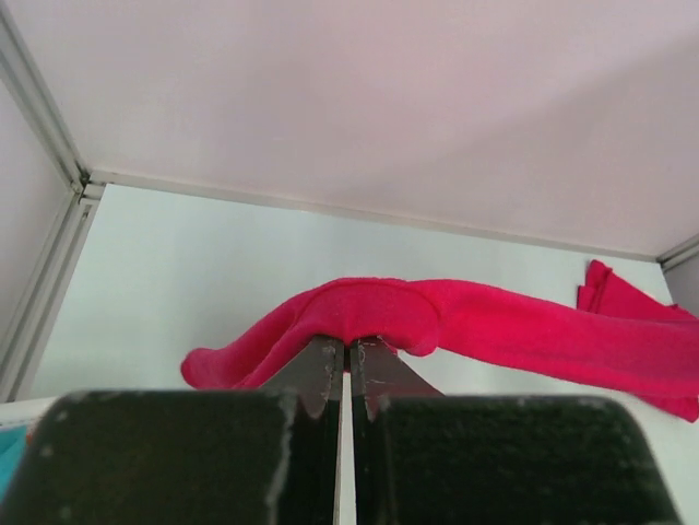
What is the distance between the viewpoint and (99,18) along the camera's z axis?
48.7 centimetres

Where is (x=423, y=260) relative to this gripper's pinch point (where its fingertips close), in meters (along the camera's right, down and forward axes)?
(0.129, -0.027, 0.626)

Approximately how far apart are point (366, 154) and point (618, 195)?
46.0 cm

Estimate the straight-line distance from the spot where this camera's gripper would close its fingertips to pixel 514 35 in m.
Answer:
0.488

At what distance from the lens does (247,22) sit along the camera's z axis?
0.488 metres

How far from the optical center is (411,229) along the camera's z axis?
80.4 cm

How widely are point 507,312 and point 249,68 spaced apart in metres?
0.513

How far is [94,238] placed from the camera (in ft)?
2.163

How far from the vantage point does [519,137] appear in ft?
2.084

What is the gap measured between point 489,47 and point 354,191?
1.071 feet

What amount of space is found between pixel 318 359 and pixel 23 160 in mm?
697

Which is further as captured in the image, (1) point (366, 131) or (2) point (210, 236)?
(2) point (210, 236)

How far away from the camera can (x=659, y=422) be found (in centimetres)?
72.7

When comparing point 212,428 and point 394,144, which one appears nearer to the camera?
point 212,428

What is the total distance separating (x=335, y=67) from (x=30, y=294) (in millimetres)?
543

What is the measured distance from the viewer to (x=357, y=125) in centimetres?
62.2

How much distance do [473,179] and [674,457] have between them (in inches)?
22.46

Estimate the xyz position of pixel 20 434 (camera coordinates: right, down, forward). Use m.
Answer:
(-0.357, 0.181, 0.452)

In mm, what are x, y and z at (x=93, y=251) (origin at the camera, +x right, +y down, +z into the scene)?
(-399, -23, 650)

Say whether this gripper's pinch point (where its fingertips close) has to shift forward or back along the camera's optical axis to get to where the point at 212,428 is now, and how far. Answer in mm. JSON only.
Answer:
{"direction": "back", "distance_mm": 116}

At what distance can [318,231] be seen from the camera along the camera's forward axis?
2.481 feet

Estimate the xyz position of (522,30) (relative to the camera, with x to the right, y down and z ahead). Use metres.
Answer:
(0.196, -0.273, 0.489)

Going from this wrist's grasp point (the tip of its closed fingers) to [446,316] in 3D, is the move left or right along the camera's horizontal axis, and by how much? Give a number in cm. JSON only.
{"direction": "right", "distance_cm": 3.2}

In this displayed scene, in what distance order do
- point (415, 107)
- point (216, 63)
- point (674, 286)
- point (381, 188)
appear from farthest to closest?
point (674, 286) > point (381, 188) > point (415, 107) > point (216, 63)

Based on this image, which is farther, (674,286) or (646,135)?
(674,286)

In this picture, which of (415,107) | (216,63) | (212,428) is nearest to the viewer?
(212,428)

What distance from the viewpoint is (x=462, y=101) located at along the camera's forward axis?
580mm
